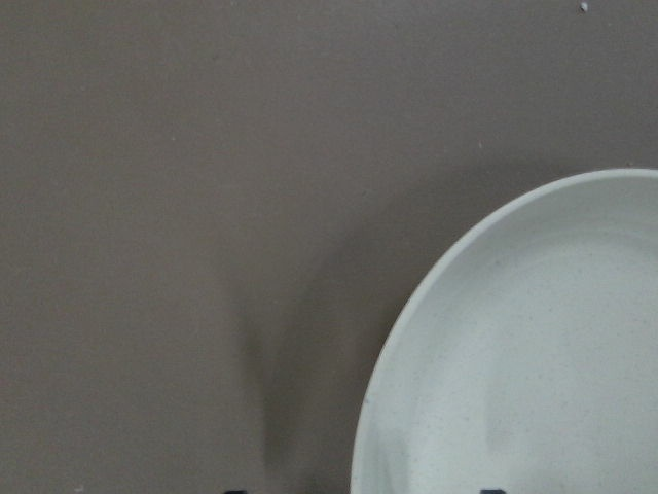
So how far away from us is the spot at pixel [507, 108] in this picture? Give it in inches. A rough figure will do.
7 inches

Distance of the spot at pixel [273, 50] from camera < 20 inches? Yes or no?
Yes

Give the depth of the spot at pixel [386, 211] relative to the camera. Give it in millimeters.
174 millimeters

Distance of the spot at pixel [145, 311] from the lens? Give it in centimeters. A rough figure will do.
16 centimeters

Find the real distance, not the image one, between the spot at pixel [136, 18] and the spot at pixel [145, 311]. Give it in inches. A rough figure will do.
4 inches

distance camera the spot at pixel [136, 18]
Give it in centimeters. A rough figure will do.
16 centimeters

